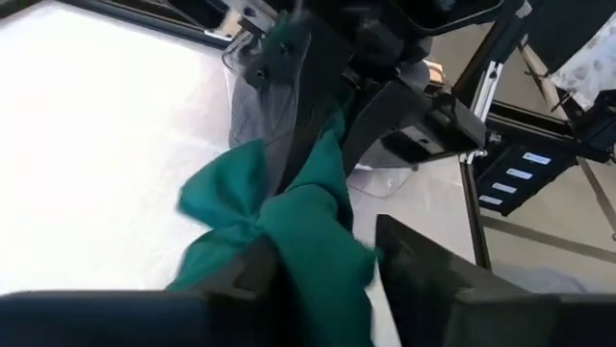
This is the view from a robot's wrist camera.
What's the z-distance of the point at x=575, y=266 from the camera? 1.577 m
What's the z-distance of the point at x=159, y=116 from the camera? 0.409 m
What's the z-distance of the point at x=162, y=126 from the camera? 0.399 m
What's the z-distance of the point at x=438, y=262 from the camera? 0.070 m
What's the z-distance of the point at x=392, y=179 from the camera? 0.419 m
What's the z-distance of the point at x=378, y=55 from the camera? 0.149 m
